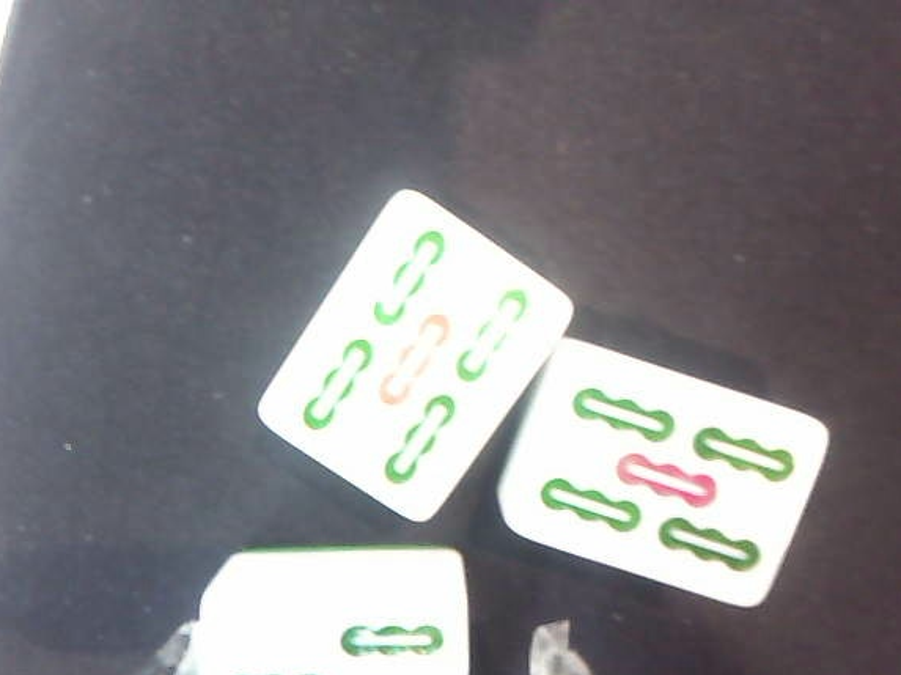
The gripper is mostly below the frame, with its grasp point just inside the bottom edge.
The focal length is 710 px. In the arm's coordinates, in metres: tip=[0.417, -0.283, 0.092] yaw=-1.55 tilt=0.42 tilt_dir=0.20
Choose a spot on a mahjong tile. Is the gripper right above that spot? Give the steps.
Mahjong tile: at (340, 661)
Spot straight below the gripper: (389, 588)
Offset right in the picture: about -0.007 m
Offset up in the picture: about -0.012 m
Picture right, in the arm's axes = (cos(yaw), sin(yaw)) = (cos(-1.55), sin(-1.55)) = (0.021, -1.000)
Picture up, in the arm's axes = (-sin(yaw), cos(yaw)) = (1.000, 0.021)
Move = offset right * picture right + offset up * picture up = -0.007 * (0.021, -1.000) + (-0.012) * (1.000, 0.021) = (-0.012, 0.007) m
Target = tip + move = (0.417, -0.283) + (-0.012, 0.007) = (0.405, -0.276) m
Distance to move = sqrt((-0.012)^2 + 0.007^2) = 0.014 m
Lined up (within 0.02 m)? 0.014 < 0.02, so yes
